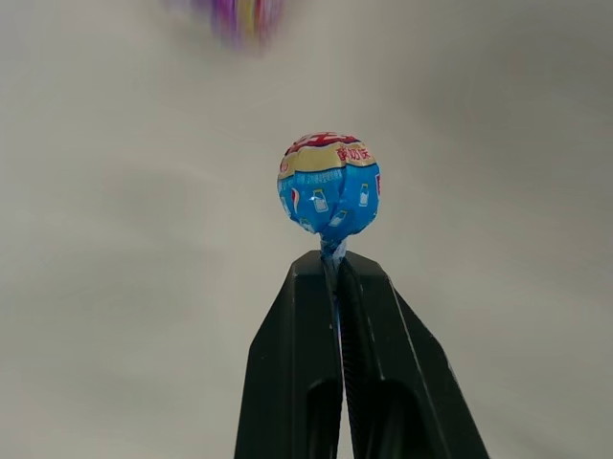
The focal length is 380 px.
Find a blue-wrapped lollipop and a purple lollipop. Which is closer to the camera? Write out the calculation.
Blue-wrapped lollipop: at (329, 184), depth ≈ 8.8 cm
Purple lollipop: at (238, 17), depth ≈ 16.2 cm
Depths: 8.8 < 16.2
Answer: blue-wrapped lollipop
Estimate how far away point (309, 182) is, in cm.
9.0
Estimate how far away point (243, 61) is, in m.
0.164
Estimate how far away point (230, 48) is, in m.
0.164
